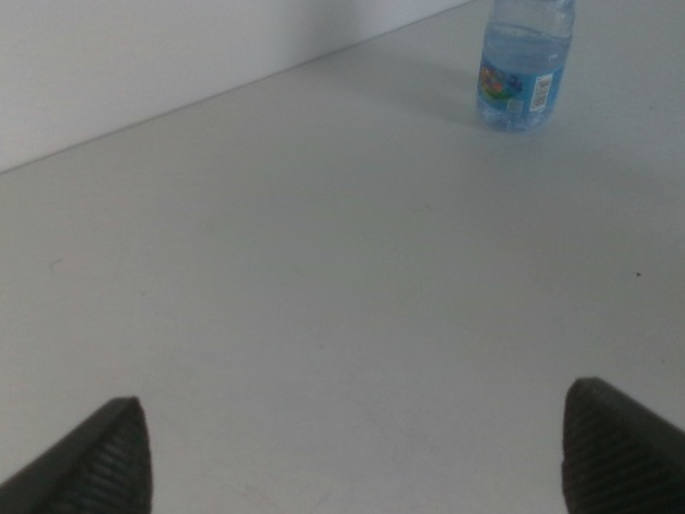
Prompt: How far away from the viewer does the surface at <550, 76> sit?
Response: 0.536 m

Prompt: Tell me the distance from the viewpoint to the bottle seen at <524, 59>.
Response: 0.525 m

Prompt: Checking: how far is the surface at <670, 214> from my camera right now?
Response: 0.511 m

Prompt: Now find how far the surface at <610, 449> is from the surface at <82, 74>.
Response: 0.549 m

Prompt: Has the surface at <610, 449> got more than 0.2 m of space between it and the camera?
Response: no

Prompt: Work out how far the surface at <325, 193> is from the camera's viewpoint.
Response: 0.546 m

